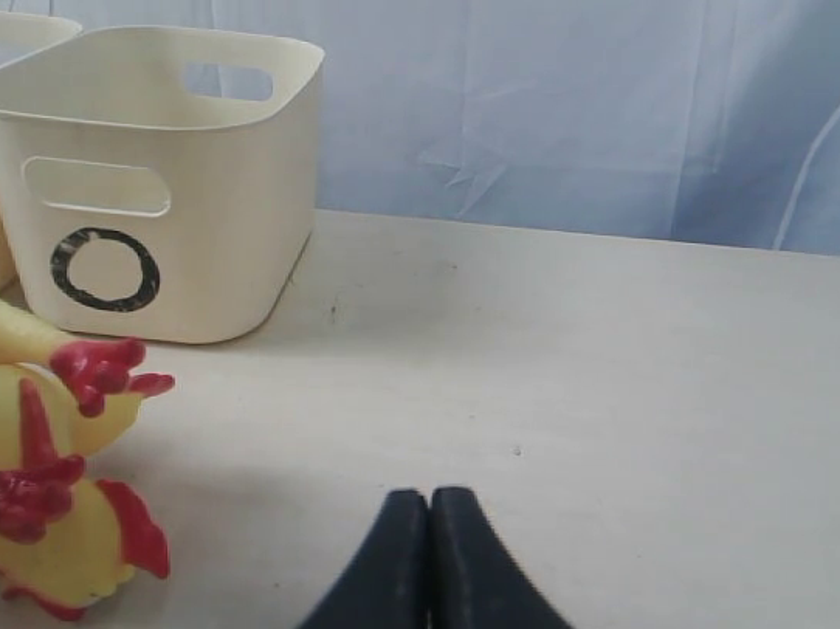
[request] Is the small rubber chicken seen at (20, 512) left or right of the gripper, and by how much in meters?
[reply] 0.129 meters to the left.
[request] How far forward of the tool tip is the small rubber chicken seen at (20, 512), along the tool axis in meters?
[reply] 0.111 meters.
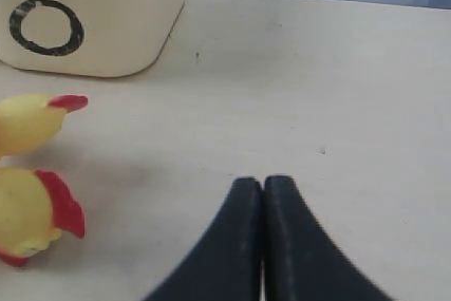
[request] Is the small rubber chicken seen at (13, 210) left or right of the gripper, and by how much in meters?
[reply] 0.138 meters to the left.
[request] How far forward of the tool tip is the small rubber chicken seen at (13, 210), along the tool axis in meters?
[reply] 0.150 meters.
